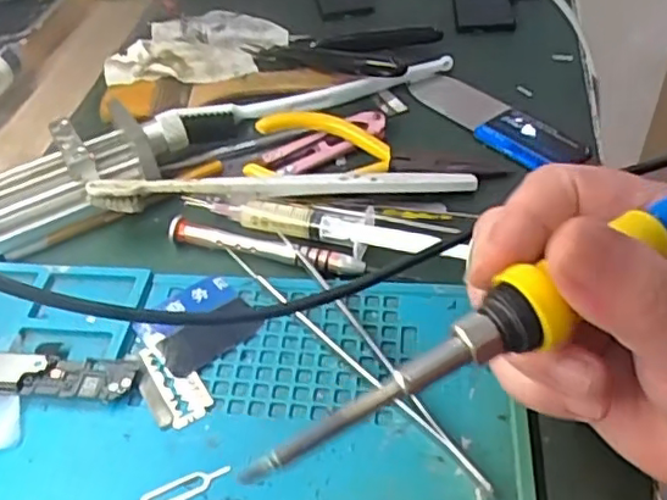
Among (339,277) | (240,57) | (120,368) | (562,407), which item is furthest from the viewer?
(240,57)

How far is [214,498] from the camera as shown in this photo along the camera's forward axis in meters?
0.237

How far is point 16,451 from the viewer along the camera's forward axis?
0.254 metres

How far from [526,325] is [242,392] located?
129mm

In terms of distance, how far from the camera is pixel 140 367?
0.274 metres

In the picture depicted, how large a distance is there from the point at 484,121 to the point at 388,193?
87mm

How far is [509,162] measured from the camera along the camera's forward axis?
0.357 metres

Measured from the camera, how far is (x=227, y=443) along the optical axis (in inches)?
9.96

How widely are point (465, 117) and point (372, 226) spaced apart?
11.0cm

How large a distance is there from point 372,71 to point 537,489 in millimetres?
250

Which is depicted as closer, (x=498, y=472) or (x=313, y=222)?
(x=498, y=472)

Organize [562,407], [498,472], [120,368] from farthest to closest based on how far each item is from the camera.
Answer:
1. [120,368]
2. [498,472]
3. [562,407]

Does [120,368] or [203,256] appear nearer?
[120,368]

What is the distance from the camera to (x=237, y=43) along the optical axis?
45.9cm

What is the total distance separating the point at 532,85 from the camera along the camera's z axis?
406 millimetres

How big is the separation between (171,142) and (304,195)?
0.082 meters

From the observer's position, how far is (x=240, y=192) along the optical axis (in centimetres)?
32.9

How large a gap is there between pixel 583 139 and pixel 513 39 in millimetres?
108

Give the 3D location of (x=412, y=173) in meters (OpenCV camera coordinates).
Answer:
(0.038, -0.037, 0.341)

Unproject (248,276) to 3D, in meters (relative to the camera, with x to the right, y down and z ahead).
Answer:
(-0.038, 0.012, 0.308)

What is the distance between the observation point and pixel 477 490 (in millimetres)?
233

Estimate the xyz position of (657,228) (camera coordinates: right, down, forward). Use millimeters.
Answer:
(86, -6, 190)
